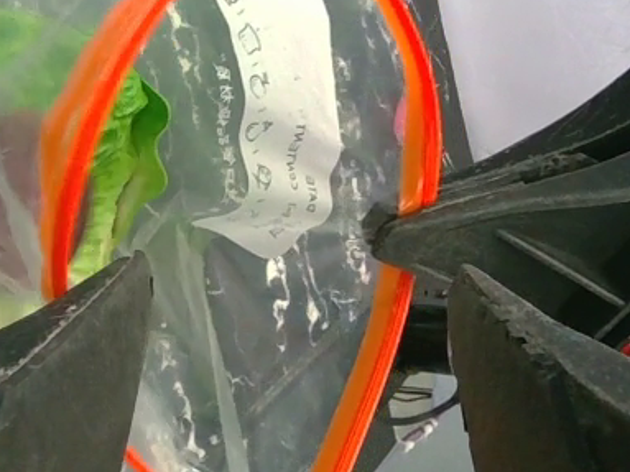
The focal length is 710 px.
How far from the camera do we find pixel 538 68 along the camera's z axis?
77.6cm

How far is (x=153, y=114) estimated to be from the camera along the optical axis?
294 mm

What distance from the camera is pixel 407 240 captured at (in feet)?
0.675

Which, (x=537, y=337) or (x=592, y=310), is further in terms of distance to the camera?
(x=592, y=310)

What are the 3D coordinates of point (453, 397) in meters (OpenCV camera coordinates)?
(0.144, 0.167, 0.757)

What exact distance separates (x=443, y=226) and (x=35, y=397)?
5.43 inches

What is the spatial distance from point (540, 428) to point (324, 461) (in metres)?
0.141

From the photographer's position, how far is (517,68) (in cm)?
78.9

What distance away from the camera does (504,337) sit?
0.103 metres

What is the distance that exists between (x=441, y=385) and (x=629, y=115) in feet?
1.868

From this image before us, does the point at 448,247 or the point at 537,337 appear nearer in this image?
the point at 537,337

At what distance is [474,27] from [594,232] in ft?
2.086

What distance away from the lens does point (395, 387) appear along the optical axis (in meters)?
0.670

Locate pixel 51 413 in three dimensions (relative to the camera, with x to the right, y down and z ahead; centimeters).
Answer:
(-3.4, 2.3, 9.3)

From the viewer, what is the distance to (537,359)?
0.090 m

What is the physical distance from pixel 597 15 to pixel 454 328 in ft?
2.259

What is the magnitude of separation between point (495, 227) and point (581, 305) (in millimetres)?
42

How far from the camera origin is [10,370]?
0.085 meters

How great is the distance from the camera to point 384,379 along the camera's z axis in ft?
0.731

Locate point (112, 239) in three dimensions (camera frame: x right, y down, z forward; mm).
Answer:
(-87, 1, 308)
